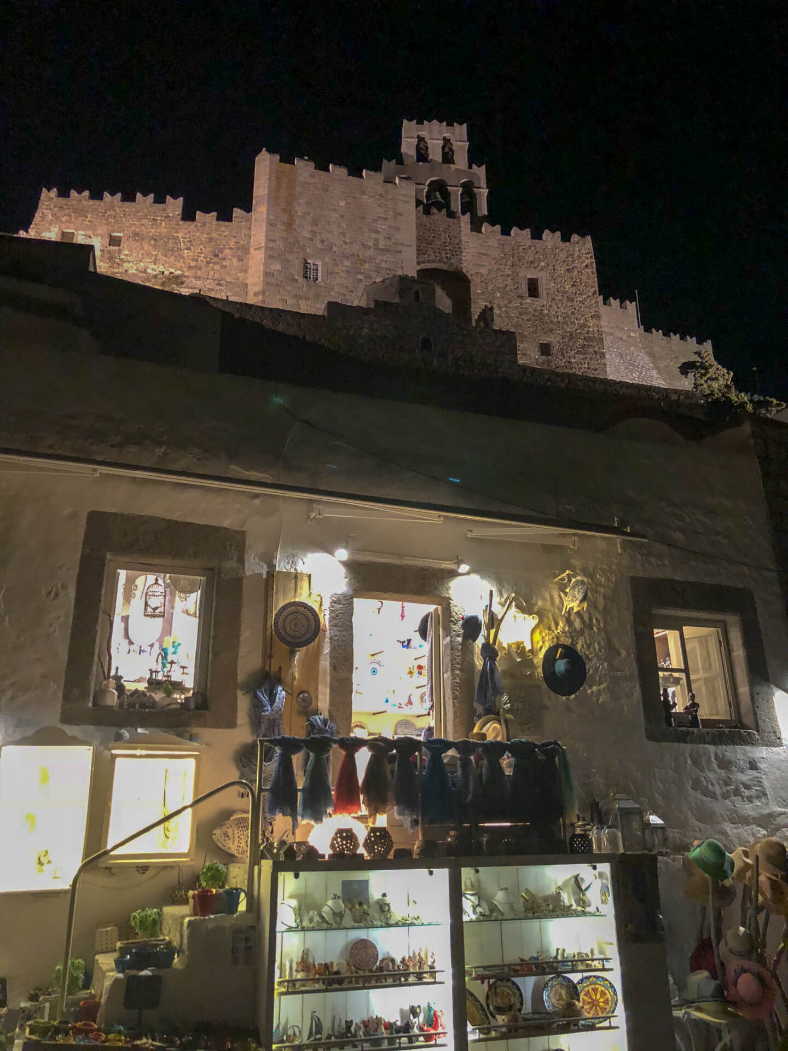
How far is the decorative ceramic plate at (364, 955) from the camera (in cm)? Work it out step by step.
Edge pixels: (362, 938), (362, 972)
True span ~ 24.4 cm
Span in the image = 972 - 938 = 34 px
Focal length ~ 780 px
Depth = focal length * true span / span in the image = 780 * 24.4 / 34 = 559.8 cm
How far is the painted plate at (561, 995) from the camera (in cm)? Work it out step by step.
Edge pixels: (561, 975), (561, 1016)
True span ~ 31.2 cm
Span in the image = 1016 - 975 = 41 px
Depth = focal length * true span / span in the image = 780 * 31.2 / 41 = 593.6 cm
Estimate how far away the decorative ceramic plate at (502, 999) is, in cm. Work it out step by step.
Edge pixels: (504, 977), (504, 1016)
True span ~ 28.3 cm
Span in the image = 1016 - 977 = 39 px
Depth = focal length * true span / span in the image = 780 * 28.3 / 39 = 566.0 cm
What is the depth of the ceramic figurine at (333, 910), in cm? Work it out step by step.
Edge pixels: (333, 895), (333, 926)
True span ~ 21.6 cm
Span in the image = 926 - 895 = 31 px
Depth = focal length * true span / span in the image = 780 * 21.6 / 31 = 543.5 cm
